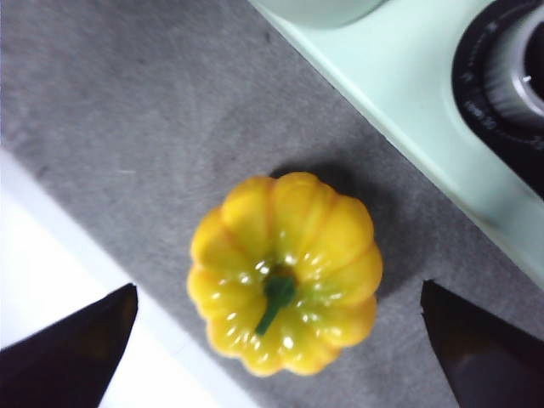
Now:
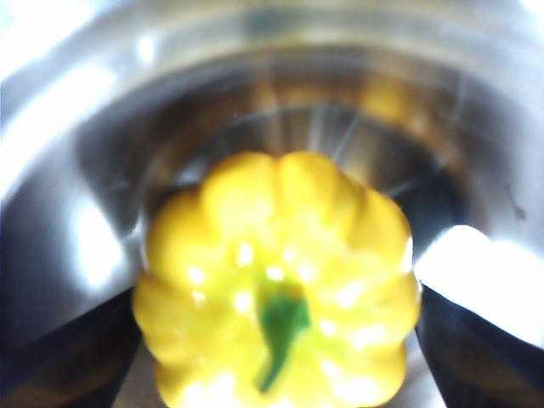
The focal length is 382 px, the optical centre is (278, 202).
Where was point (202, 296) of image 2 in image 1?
moved
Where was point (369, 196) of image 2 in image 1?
moved
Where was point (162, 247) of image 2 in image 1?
moved
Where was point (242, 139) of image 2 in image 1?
out of view
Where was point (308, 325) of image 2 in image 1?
moved
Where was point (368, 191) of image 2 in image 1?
moved
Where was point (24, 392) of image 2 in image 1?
on the gripper
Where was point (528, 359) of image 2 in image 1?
on the gripper
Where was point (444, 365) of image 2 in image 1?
on the gripper
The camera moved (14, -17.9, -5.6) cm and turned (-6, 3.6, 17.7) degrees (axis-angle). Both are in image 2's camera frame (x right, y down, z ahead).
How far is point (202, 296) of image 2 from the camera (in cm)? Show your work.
Same point in image 1: it moved, so can't triangulate
Depth by eye ~ 8.8 cm
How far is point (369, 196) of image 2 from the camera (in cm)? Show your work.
Same point in image 1: it moved, so can't triangulate
Depth by eye ~ 9.6 cm
